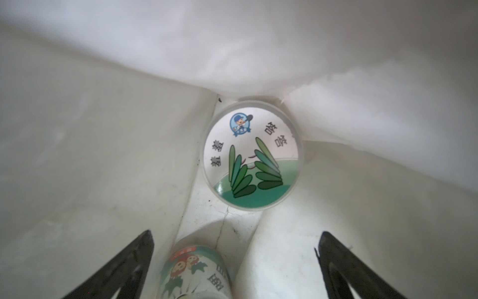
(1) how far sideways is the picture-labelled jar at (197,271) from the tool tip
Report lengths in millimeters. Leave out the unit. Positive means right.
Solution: -40
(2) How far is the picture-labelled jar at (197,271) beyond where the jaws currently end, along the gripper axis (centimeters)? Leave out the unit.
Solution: 3.5
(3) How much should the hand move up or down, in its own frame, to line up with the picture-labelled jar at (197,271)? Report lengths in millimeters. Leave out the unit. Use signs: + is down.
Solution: 89
